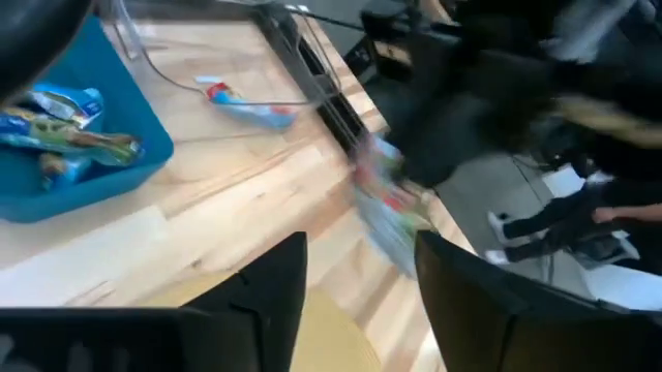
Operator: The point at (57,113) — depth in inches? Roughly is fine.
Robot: 11
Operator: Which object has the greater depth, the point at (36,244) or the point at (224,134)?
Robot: point at (224,134)
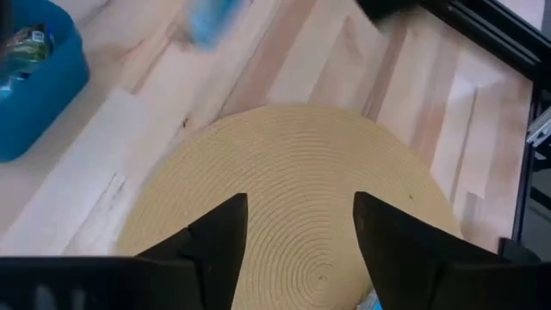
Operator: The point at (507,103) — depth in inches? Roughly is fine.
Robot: 16
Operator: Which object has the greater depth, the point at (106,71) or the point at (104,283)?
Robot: point at (106,71)
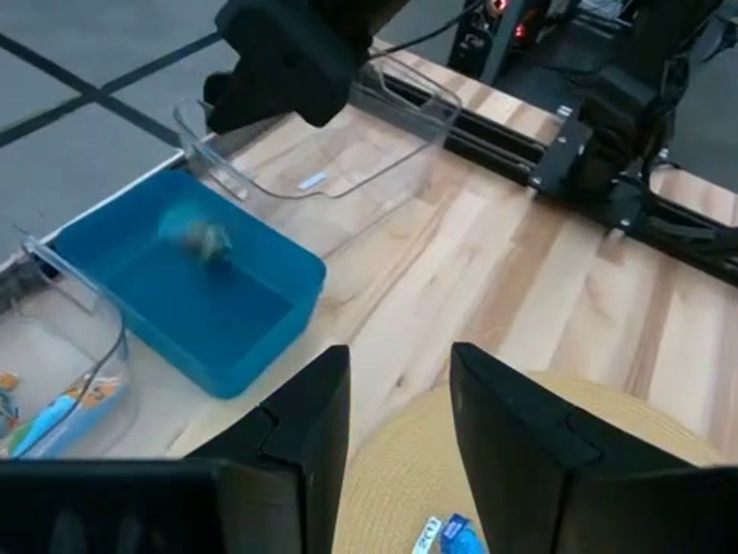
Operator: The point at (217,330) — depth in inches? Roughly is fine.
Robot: 17
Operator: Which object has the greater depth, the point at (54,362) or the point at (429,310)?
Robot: point at (429,310)
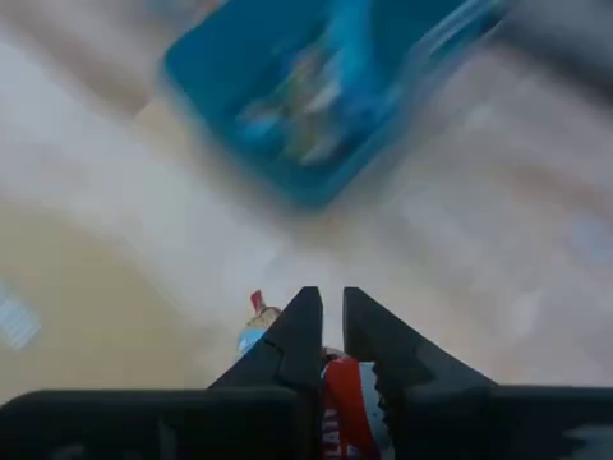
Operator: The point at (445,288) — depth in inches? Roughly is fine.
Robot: 10
